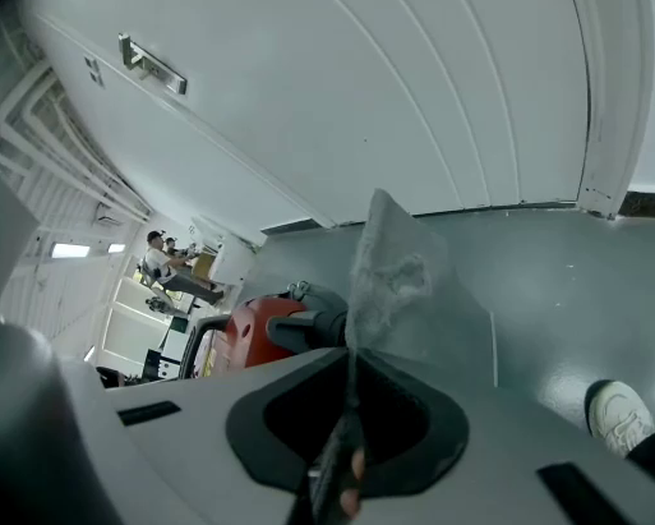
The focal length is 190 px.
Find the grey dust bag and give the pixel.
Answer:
(393, 273)

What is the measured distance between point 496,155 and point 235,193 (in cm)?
122.7

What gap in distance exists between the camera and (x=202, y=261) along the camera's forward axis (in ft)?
10.402

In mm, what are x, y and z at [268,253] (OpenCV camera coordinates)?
(-476, -71, 1556)

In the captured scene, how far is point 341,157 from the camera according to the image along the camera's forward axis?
50.3 centimetres

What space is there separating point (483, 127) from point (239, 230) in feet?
7.370

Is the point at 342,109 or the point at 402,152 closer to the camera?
the point at 342,109

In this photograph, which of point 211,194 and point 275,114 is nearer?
point 275,114

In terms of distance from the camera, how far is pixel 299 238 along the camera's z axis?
1235 mm

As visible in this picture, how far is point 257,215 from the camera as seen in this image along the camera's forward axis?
1.322m

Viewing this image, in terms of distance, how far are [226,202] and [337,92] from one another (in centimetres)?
125.9

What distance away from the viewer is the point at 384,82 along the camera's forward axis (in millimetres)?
265

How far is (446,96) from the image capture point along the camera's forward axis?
0.237 m

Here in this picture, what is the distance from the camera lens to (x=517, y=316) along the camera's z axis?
299 mm

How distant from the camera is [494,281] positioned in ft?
1.198

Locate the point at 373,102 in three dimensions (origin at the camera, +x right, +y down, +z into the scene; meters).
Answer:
(0.084, -0.324, 0.315)

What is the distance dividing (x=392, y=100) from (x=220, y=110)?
50.6 cm

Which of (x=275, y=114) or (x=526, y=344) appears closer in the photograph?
(x=526, y=344)

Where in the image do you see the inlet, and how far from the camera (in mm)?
(307, 330), 167 mm
